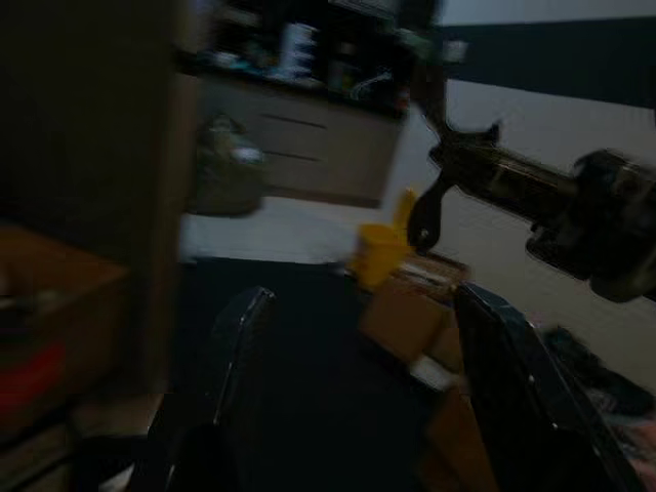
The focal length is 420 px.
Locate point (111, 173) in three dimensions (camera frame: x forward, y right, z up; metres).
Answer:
(0.845, -0.451, 0.144)

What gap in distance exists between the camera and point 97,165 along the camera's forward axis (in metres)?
0.835

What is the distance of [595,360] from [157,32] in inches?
49.11

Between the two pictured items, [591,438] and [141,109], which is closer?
[591,438]

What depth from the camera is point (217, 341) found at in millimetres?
82

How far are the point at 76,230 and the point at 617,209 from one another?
0.943m

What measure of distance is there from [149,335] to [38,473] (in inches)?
12.88

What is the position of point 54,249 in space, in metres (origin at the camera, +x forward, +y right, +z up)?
(0.763, -0.512, -0.009)

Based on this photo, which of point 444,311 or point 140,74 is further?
point 444,311

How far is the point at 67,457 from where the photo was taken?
876 millimetres

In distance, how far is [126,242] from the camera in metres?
0.896

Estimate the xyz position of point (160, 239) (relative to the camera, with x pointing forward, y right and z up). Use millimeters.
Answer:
(912, -377, 12)

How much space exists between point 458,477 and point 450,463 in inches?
1.29

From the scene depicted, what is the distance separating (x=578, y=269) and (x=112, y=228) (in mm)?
893

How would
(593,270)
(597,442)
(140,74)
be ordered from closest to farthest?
(597,442)
(593,270)
(140,74)

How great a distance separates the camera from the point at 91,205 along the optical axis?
85.3 cm

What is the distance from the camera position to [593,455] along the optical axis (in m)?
0.063

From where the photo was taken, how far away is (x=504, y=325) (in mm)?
85

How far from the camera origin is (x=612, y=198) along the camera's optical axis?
0.189 metres

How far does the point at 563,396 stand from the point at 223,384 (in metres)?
0.057

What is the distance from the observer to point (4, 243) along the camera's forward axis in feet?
2.496

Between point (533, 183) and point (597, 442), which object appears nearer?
point (597, 442)

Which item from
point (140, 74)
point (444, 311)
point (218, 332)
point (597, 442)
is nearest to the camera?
point (597, 442)
